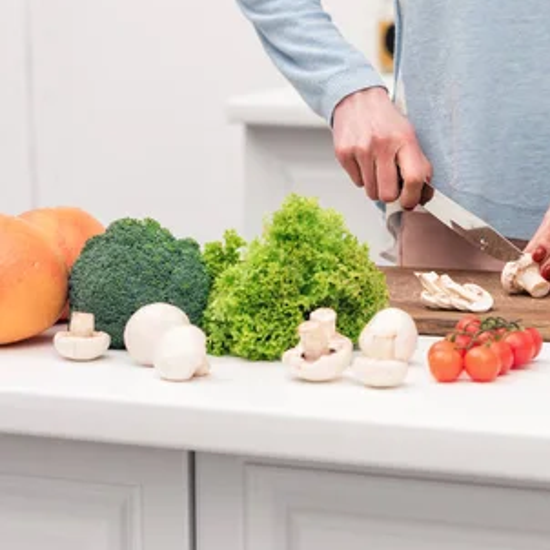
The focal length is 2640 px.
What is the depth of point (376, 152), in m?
2.415
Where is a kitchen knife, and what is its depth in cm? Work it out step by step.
Pixel: (468, 224)
Endpoints: (421, 192), (518, 259)
Size in the image = sqrt((518 - 421)^2 + (259 - 192)^2) = 118 px
True size ≈ 10.9 cm
Depth = focal length * true size / size in the image = 2640 * 10.9 / 118 = 243.9 cm
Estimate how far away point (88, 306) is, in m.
2.180
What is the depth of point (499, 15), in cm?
249.1
